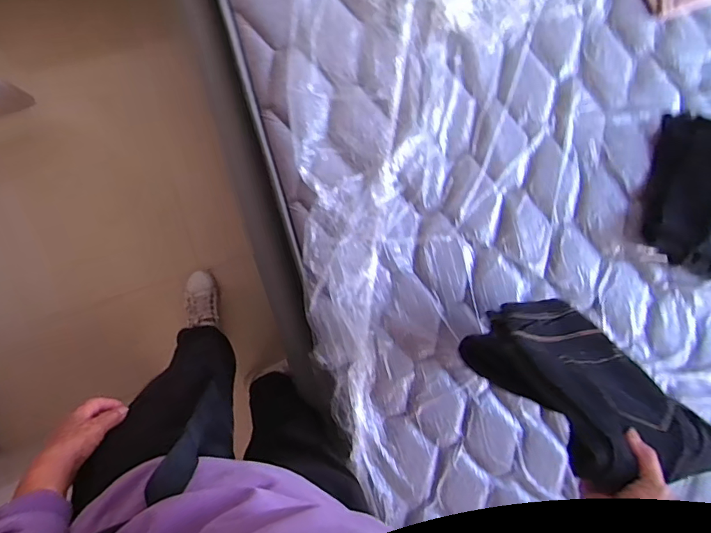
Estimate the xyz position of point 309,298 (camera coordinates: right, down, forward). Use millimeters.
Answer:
(-71, 49, 755)

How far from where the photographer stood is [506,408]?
816 mm

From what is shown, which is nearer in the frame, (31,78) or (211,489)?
(211,489)

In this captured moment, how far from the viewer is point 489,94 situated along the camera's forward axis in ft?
2.575

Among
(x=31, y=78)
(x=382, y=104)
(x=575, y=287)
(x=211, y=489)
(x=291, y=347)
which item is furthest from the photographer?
(x=31, y=78)

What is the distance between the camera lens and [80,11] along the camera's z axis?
1.228 meters

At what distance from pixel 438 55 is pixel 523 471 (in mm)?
677

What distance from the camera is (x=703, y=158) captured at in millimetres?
781

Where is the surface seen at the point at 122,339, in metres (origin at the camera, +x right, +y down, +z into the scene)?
(-0.666, 0.207, 1.382)

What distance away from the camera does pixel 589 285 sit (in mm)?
837

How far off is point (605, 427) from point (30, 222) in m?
1.408

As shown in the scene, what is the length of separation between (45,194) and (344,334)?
3.465 feet

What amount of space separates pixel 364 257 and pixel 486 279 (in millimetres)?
204

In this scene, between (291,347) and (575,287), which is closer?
(575,287)

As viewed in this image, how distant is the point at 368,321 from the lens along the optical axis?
757mm

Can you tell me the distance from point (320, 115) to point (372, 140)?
0.085 metres

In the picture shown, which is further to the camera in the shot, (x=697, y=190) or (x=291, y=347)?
(x=291, y=347)

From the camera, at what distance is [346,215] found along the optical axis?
29.18 inches

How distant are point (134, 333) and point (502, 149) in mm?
1125

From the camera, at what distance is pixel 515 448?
0.819 metres

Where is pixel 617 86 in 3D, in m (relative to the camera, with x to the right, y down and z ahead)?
(0.436, -0.300, 0.838)

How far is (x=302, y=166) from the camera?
720 mm

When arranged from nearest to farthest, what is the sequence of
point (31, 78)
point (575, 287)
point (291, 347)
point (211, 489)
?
point (211, 489) < point (575, 287) < point (291, 347) < point (31, 78)
